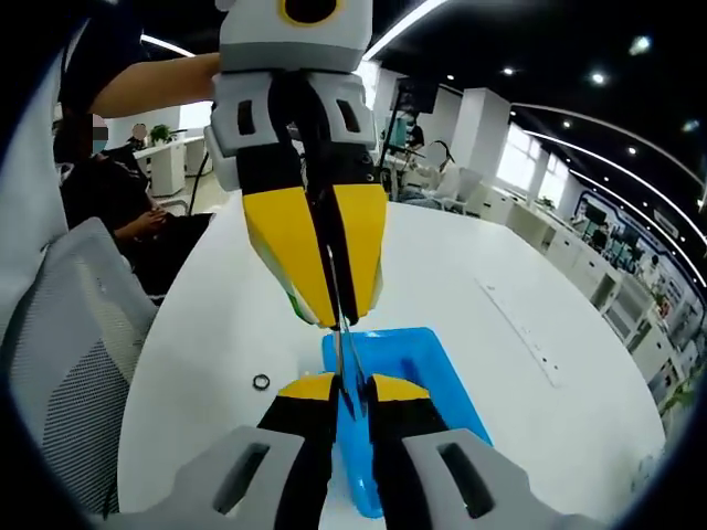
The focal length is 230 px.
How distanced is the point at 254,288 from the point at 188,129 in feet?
15.417

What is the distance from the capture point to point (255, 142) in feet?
0.236

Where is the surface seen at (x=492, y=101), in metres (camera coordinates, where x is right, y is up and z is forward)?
(2.374, 2.941, 2.726)

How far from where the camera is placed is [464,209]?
2.144 meters

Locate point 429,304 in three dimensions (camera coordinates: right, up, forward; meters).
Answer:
(0.120, -0.056, 0.365)

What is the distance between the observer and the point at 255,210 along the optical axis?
0.222ft

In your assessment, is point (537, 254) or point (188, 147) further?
point (188, 147)

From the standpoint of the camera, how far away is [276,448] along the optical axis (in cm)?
4.6

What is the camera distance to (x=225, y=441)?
43 millimetres

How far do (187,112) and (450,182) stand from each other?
4.632m

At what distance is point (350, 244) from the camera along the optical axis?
3.00 inches

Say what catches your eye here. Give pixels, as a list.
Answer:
- thin metal tweezers (341, 331)
- container (410, 375)

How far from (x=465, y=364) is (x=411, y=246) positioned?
31.7cm

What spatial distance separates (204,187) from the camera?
106.77 inches

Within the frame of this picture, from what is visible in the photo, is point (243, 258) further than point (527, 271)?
No

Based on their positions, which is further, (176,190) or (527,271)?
(176,190)

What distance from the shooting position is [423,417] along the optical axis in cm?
6.5

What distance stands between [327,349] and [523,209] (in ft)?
10.461
